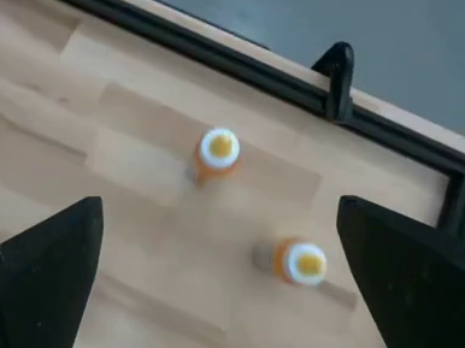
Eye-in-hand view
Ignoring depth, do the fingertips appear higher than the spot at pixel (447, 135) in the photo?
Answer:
no
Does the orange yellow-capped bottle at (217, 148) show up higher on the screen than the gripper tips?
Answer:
yes
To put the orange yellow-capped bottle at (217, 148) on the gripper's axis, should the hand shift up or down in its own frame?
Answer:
down
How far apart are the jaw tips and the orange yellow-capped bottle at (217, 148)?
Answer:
0.161 meters
